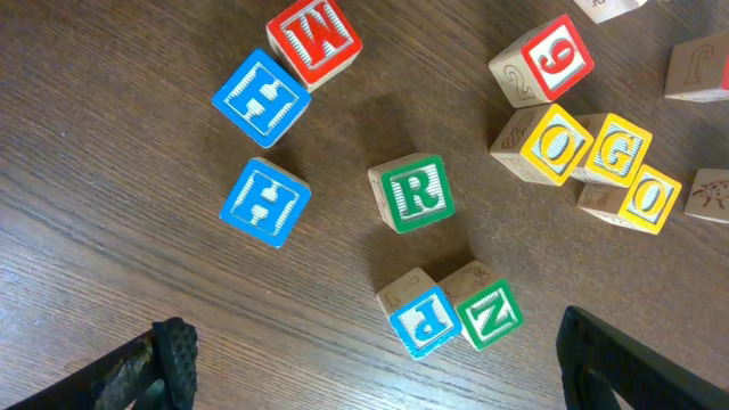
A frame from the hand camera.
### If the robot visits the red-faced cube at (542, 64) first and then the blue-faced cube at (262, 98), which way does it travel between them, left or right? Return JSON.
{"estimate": "left"}

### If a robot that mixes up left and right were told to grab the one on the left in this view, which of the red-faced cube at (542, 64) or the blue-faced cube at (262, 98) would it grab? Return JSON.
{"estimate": "the red-faced cube"}

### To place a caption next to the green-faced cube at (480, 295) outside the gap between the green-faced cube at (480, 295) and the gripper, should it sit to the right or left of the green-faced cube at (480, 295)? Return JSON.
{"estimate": "right"}

